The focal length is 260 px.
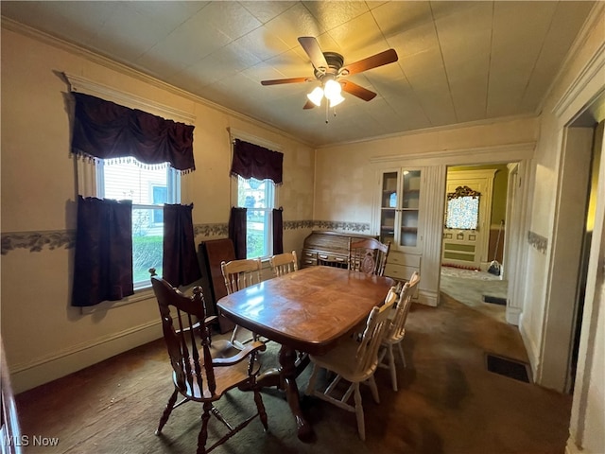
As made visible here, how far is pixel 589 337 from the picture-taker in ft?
4.42

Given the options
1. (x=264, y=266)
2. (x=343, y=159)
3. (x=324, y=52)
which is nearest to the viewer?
(x=324, y=52)

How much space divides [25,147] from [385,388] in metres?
3.18

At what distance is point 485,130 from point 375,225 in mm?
1925

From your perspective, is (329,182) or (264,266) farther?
(329,182)

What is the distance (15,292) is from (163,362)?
117cm

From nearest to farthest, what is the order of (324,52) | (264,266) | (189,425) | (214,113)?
1. (189,425)
2. (324,52)
3. (214,113)
4. (264,266)

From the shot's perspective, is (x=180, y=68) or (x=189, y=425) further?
(x=180, y=68)

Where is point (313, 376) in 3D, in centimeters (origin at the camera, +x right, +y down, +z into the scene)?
(7, 103, 177)

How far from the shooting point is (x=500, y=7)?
4.83 ft

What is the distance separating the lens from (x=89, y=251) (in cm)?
209

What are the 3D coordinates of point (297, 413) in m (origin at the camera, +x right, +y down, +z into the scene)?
(-0.03, 1.18, 1.62)

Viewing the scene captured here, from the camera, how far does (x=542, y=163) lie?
275 centimetres

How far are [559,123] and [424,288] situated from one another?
97.9 inches

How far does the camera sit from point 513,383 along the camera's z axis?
2113mm

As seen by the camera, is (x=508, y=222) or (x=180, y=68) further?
(x=508, y=222)

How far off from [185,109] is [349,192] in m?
2.77

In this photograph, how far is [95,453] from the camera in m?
1.44

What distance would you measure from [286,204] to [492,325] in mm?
3223

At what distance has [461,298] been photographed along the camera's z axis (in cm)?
416

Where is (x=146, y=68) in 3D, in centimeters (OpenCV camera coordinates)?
(-139, -141, 229)

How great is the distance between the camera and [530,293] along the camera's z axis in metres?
2.70

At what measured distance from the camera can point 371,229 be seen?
4289 mm
